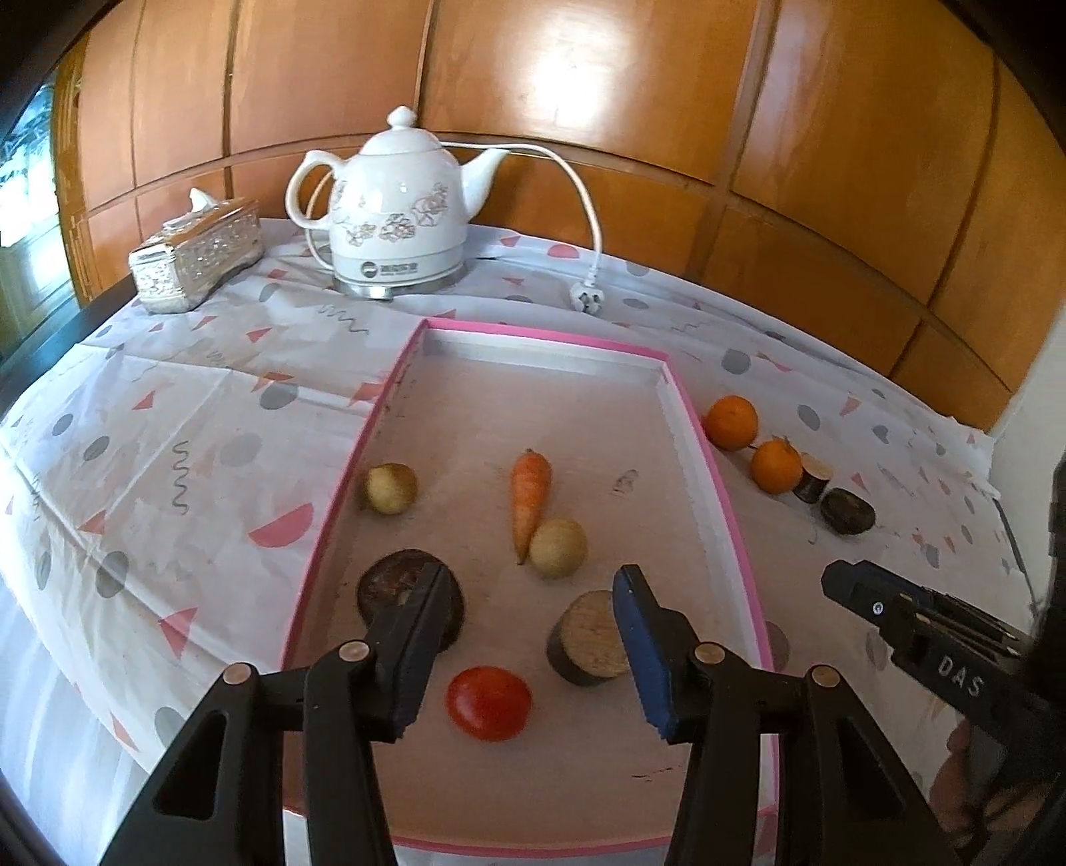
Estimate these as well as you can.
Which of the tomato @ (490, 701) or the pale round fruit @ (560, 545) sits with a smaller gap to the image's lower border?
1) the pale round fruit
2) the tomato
2
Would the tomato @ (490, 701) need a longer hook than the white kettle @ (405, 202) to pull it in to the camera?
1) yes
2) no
2
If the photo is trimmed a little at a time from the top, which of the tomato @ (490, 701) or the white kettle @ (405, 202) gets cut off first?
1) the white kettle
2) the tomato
1
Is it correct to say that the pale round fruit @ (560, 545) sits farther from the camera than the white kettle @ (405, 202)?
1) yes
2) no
2
